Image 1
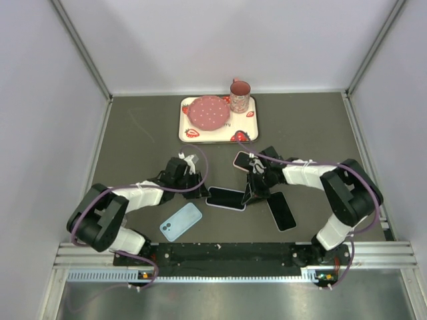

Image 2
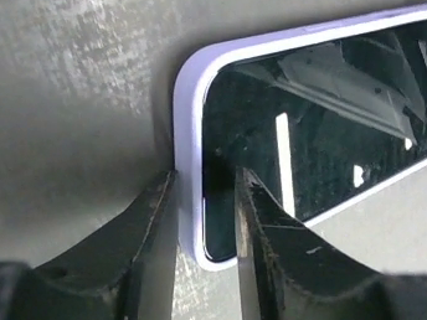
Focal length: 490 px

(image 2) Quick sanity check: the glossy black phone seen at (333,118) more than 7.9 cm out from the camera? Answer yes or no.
yes

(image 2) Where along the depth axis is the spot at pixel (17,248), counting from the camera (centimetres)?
12.9 cm

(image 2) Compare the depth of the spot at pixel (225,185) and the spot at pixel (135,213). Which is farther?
the spot at pixel (225,185)

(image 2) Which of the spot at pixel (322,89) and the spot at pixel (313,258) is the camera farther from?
the spot at pixel (322,89)

